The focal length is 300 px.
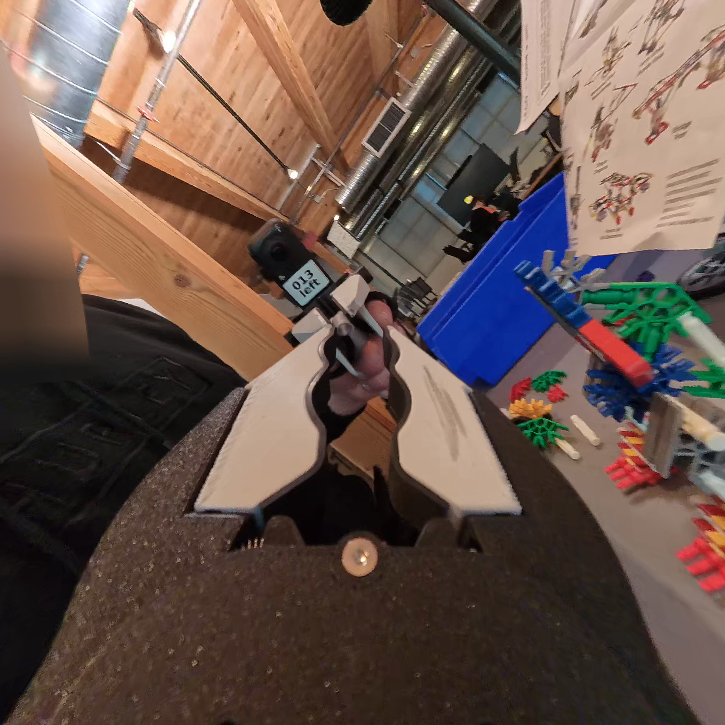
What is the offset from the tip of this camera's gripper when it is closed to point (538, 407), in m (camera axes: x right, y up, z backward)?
(0.151, -0.054, -0.110)

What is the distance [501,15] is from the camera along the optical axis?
3.983 metres

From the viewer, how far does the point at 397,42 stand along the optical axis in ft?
12.135

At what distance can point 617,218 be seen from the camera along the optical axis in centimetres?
18.4

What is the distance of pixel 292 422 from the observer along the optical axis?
8.3 cm

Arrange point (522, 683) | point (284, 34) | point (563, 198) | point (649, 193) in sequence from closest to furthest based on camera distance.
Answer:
point (522, 683)
point (649, 193)
point (563, 198)
point (284, 34)

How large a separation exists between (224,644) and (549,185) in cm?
56.8

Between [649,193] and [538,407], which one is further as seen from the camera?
[538,407]

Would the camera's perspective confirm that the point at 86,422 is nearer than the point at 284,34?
Yes

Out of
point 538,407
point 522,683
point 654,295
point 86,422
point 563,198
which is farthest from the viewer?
point 563,198

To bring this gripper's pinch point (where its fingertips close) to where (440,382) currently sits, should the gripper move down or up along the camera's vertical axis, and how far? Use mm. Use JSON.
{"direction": "down", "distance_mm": 21}

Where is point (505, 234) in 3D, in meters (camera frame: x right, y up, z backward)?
(0.249, 0.224, -0.532)

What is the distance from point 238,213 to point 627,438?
443.7 cm

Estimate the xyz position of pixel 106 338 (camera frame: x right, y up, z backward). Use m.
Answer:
(-0.228, 0.021, -0.270)

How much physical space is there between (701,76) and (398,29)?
5327 mm

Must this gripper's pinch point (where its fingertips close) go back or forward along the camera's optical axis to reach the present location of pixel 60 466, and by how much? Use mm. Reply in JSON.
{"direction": "forward", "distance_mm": 24}

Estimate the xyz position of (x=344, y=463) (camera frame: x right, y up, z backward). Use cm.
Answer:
(-5.6, -31.6, -95.5)

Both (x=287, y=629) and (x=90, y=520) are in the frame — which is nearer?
(x=287, y=629)

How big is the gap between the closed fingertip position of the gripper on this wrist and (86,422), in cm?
19.9

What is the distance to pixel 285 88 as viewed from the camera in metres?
3.175

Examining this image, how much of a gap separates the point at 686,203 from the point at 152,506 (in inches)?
9.13

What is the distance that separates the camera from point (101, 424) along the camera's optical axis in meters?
0.208

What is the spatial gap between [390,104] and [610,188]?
16.559 feet

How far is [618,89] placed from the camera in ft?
0.595

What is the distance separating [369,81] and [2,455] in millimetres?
5521

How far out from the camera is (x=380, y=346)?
0.266 metres

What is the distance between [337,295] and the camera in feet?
0.632
